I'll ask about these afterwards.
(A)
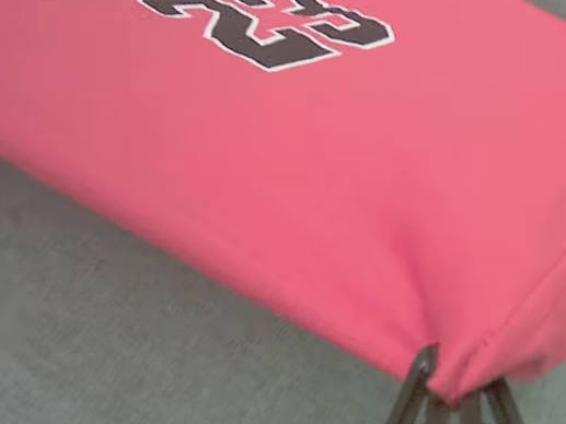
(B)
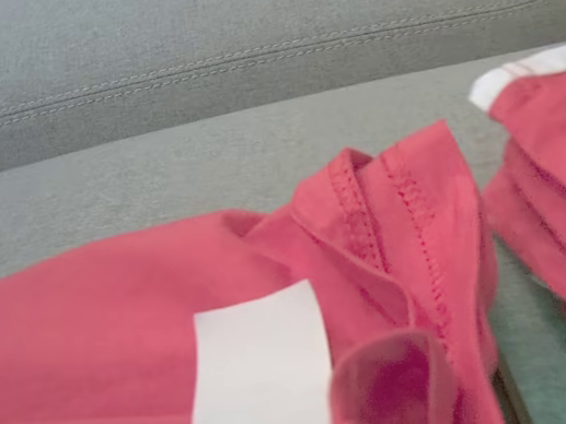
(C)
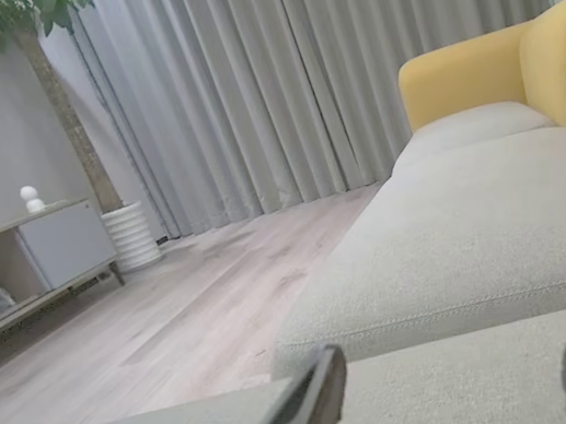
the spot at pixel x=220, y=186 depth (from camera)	4069 mm
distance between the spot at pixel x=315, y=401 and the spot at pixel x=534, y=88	2337 mm
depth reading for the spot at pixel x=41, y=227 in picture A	228 mm
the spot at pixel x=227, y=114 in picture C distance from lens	3938 mm
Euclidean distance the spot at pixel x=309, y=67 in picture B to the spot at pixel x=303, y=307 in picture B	307 mm
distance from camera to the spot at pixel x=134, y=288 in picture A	207 mm
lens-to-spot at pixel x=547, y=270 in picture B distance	116 mm
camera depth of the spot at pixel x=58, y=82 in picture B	436 mm
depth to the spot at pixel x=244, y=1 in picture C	3736 mm
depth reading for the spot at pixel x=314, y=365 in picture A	181 mm
